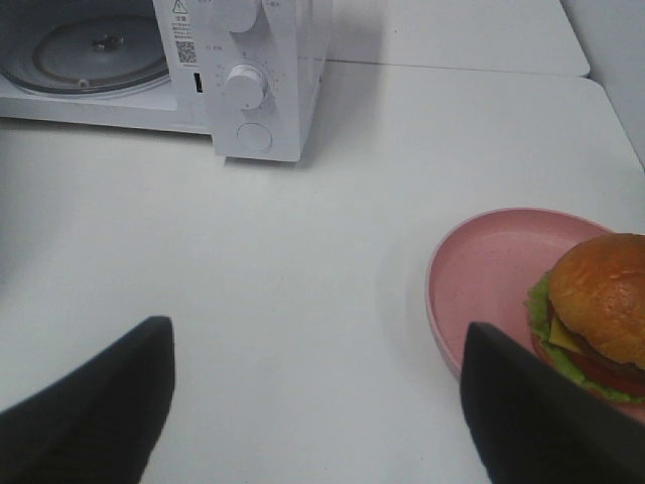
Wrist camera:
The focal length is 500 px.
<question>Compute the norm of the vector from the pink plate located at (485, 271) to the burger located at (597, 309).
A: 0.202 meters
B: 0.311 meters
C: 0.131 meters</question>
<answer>C</answer>
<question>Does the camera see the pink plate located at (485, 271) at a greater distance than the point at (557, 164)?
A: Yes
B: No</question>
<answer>B</answer>
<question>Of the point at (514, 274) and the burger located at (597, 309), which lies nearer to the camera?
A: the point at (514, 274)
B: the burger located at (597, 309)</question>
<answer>B</answer>
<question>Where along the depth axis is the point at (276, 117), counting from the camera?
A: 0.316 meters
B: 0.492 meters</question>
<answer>B</answer>
